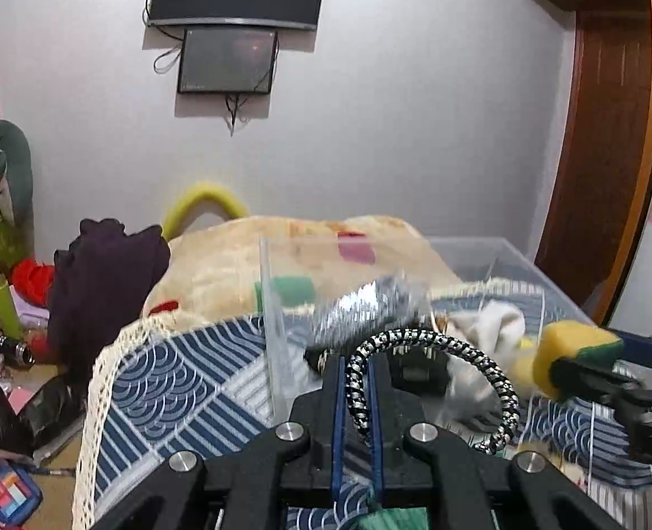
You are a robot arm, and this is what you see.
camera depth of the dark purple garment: 23 inches
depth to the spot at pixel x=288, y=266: 12 inches
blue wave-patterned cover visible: YES
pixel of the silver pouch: x=363, y=307
